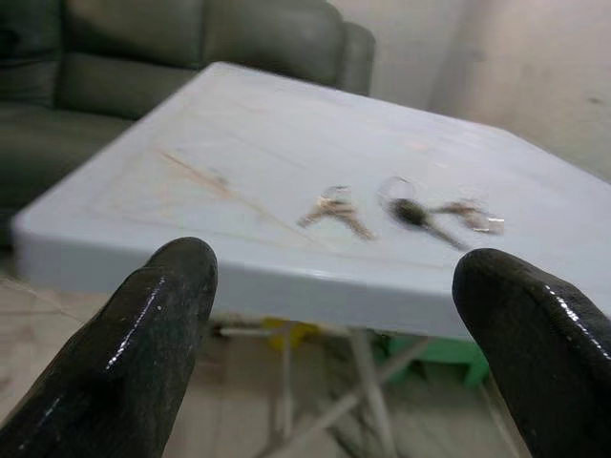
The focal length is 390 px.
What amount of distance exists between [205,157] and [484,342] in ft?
1.136

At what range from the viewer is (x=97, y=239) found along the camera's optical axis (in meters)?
0.237

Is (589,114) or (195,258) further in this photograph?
(589,114)

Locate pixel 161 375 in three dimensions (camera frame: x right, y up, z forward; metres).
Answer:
(-0.027, -0.027, 0.069)

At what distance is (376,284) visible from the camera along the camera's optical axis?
26.2 cm

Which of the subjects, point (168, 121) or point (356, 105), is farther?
point (356, 105)

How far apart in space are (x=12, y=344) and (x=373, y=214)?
3.258 feet

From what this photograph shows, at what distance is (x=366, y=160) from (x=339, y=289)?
27.8 cm

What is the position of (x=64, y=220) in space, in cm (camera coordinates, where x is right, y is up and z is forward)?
(-15.8, 0.4, 24.6)

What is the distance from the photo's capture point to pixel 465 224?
38.0cm

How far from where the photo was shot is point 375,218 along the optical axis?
1.146 ft

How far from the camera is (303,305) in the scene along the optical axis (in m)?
0.256

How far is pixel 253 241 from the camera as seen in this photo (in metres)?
0.275

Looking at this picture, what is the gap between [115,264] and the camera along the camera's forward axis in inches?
9.32

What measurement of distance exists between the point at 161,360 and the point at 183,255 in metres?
0.027

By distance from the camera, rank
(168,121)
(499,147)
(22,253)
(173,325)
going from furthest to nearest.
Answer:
1. (499,147)
2. (168,121)
3. (22,253)
4. (173,325)

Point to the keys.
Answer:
(334, 209)

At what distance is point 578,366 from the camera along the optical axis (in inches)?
2.41
